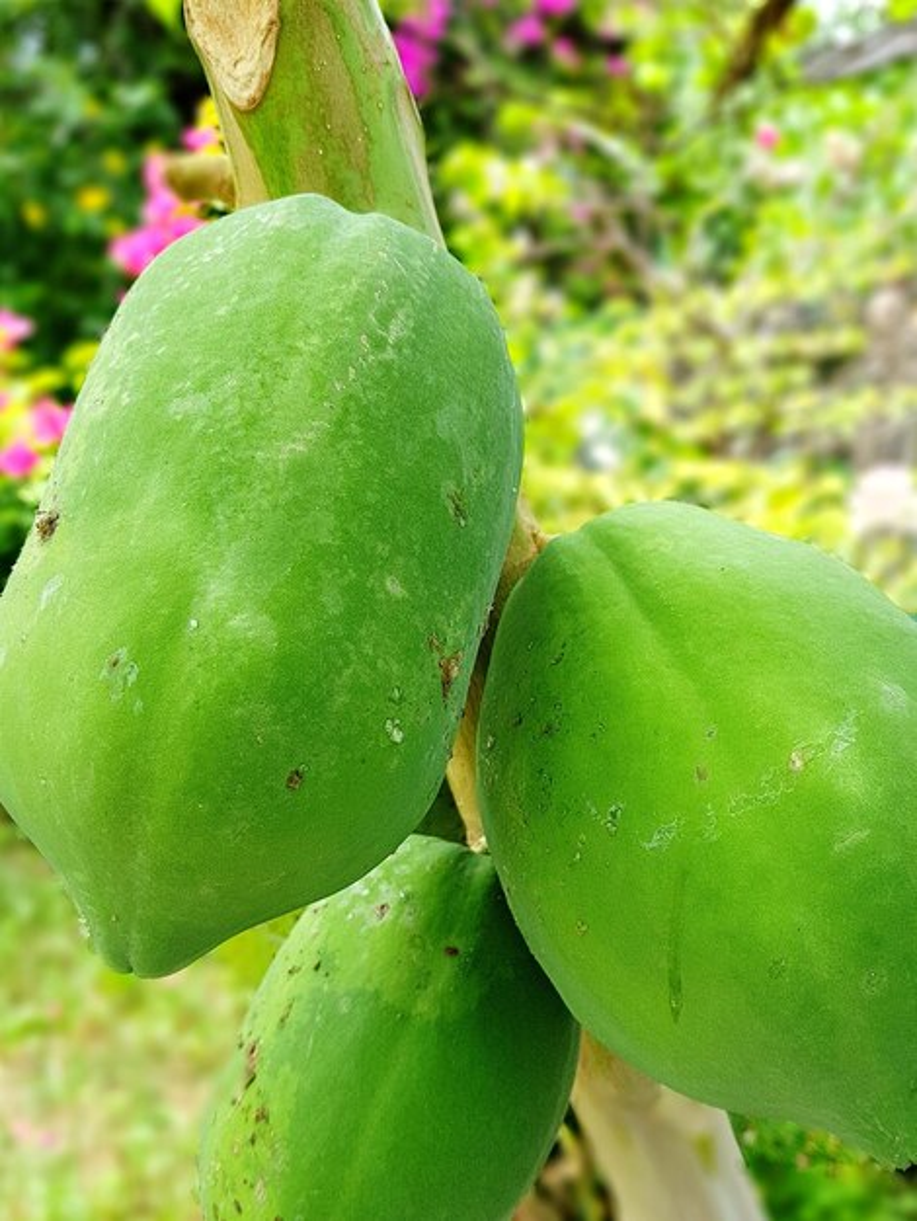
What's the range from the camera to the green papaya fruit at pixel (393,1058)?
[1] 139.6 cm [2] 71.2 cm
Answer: [2] 71.2 cm
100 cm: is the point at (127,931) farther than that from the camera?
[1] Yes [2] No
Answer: [2] No
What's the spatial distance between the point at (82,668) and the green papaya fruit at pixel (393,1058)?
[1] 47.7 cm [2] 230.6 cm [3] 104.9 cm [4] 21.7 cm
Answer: [4] 21.7 cm
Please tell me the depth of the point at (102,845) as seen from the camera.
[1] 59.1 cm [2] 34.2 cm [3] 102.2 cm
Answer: [1] 59.1 cm
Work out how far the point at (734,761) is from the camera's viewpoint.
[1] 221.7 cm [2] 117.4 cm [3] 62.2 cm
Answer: [3] 62.2 cm
